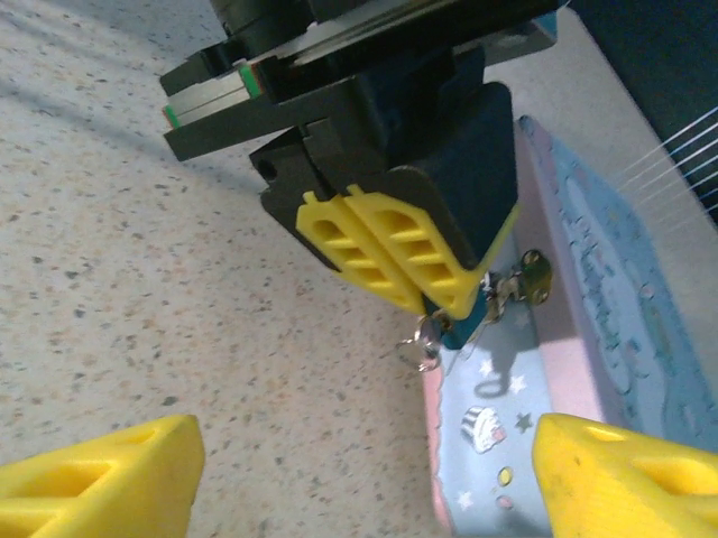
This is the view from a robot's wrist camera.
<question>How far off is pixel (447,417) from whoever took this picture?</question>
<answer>180 millimeters</answer>
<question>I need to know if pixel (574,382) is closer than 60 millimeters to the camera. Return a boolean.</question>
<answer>false</answer>
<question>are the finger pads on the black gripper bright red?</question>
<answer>no, they're yellow.</answer>
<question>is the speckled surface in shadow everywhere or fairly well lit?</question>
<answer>fairly well lit, with some soft shadows</answer>
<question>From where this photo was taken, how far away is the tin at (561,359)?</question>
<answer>150 millimeters</answer>
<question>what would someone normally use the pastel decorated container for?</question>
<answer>it's normally used for storing small items.</answer>
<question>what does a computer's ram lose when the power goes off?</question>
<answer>the data stored in it</answer>
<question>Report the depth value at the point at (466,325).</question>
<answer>153 millimeters</answer>
